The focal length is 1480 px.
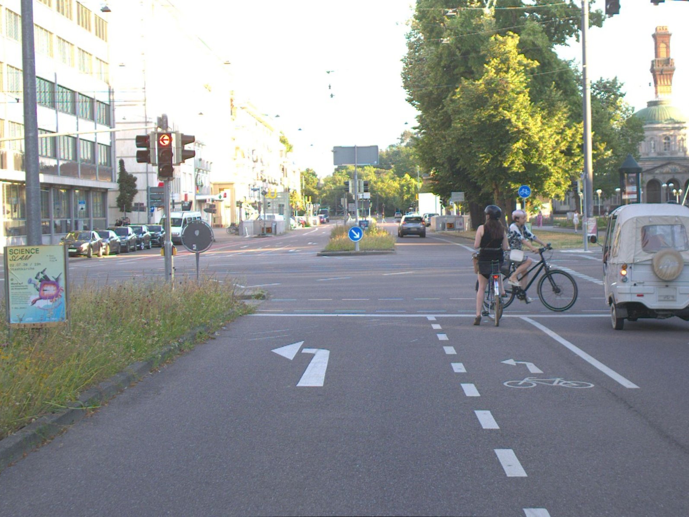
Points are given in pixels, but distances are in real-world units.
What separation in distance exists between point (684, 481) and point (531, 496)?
108cm

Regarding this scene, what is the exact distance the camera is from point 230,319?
19536mm

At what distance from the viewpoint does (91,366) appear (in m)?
11.4

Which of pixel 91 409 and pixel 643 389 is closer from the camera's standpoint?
pixel 91 409

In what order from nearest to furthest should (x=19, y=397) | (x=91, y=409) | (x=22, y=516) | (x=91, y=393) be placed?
(x=22, y=516)
(x=19, y=397)
(x=91, y=409)
(x=91, y=393)

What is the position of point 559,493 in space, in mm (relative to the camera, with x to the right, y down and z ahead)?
(1206, 1309, 8267)

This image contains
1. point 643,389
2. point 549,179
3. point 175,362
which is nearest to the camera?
point 643,389

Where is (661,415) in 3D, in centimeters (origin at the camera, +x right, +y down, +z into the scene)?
(250, 123, 1162)

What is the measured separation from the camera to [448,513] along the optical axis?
25.5ft

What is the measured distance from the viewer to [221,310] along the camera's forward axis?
2040 cm

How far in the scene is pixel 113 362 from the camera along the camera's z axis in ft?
42.9

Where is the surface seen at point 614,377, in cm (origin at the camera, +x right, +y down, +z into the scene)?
(264, 116, 1440)

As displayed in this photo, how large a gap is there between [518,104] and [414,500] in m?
71.4

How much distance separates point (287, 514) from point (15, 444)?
7.80 ft

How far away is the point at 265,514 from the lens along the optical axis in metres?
7.75

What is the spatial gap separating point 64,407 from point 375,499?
348 cm

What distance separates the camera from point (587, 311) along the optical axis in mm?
24850

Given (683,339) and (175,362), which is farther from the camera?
(683,339)

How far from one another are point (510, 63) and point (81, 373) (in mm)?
68496

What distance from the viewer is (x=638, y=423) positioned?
11131 millimetres

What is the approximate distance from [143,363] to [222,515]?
22.0ft

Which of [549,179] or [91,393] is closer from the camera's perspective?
[91,393]

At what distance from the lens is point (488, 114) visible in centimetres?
7832
